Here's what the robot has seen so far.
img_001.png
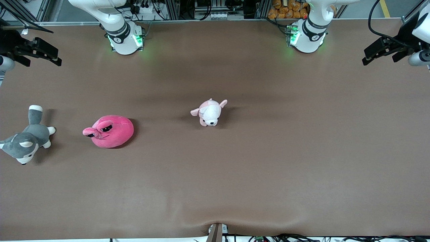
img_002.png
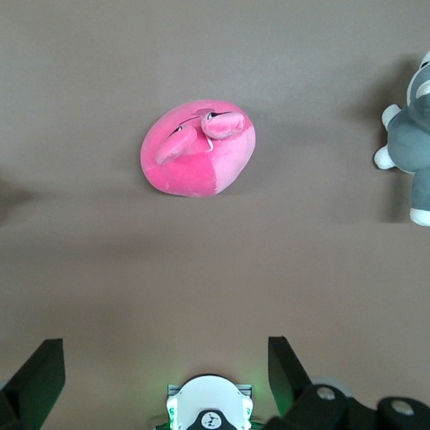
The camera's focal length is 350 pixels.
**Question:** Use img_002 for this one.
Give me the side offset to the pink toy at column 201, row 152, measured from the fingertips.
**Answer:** Right by 0.030 m.

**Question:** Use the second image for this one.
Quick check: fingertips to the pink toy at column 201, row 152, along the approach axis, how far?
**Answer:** 0.340 m.

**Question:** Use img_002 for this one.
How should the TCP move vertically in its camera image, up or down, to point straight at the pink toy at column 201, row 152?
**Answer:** Up.

